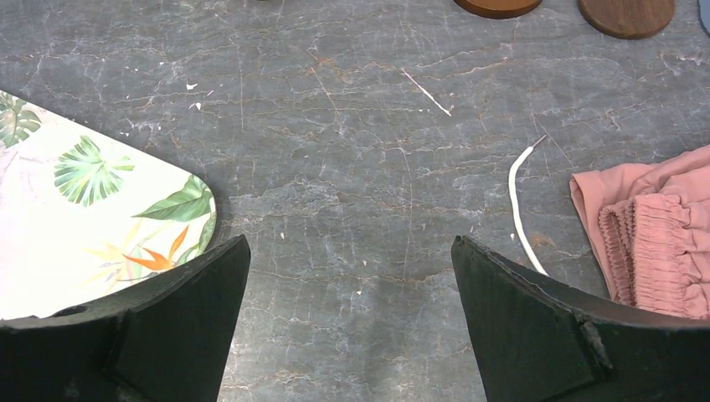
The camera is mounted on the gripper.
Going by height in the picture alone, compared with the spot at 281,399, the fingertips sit higher.
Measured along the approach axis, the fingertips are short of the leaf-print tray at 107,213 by 11 centimetres.
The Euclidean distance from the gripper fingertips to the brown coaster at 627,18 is 39 centimetres.
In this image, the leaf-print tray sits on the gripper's left.
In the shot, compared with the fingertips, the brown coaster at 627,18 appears higher.
